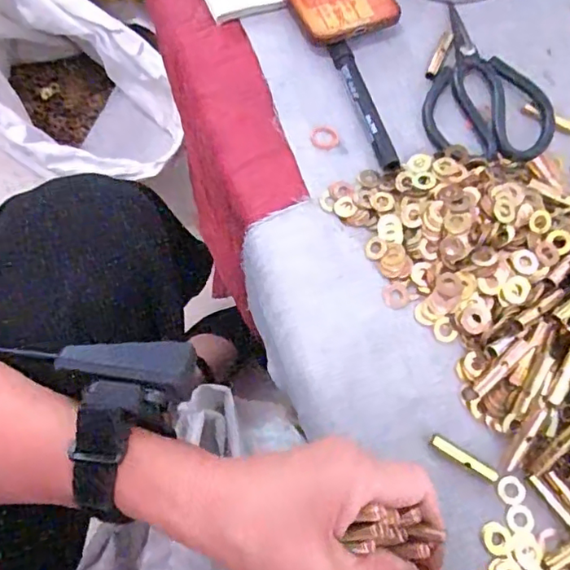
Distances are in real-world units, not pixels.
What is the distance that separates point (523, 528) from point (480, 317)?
12.7 cm

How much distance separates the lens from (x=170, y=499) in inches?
10.38

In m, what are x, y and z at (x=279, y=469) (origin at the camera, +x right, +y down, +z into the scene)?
(-0.003, 0.091, 0.276)

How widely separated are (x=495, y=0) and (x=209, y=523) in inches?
17.43

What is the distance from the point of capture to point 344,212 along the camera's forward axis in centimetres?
39.4

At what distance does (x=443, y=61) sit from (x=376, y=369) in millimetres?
249

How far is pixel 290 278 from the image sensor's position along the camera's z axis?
0.36 metres

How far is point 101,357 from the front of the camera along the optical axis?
29.7 cm

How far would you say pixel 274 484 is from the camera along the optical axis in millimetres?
269

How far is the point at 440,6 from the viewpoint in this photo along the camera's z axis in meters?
0.45

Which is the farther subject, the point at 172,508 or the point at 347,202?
the point at 347,202

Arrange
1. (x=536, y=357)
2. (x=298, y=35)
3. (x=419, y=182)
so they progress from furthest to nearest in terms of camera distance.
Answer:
1. (x=298, y=35)
2. (x=419, y=182)
3. (x=536, y=357)

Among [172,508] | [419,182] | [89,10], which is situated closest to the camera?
[172,508]

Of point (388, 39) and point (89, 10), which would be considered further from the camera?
point (89, 10)

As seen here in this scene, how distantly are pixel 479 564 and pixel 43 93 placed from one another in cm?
87.3

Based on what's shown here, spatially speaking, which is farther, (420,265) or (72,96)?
(72,96)

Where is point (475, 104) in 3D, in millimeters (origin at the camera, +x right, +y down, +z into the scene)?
(143, -135, 420)

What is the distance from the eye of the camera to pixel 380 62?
17.07 inches

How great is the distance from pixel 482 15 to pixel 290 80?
0.548ft

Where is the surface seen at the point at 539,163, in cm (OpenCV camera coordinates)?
(18.3, -8.7, 40.3)

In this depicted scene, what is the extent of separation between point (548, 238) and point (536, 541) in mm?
187

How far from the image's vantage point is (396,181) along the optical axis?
400 mm

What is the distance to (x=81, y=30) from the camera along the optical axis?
64.6cm
